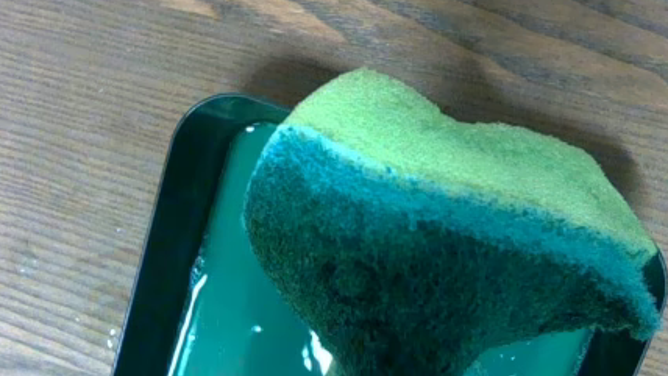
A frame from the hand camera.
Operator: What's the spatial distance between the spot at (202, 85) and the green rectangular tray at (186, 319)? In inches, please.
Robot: 4.3 inches
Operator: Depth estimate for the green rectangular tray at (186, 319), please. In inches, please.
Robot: 9.5 inches
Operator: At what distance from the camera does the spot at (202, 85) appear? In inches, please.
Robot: 9.5 inches
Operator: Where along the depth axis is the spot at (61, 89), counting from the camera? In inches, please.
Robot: 10.1 inches
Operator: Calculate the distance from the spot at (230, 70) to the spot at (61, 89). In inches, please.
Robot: 3.3 inches
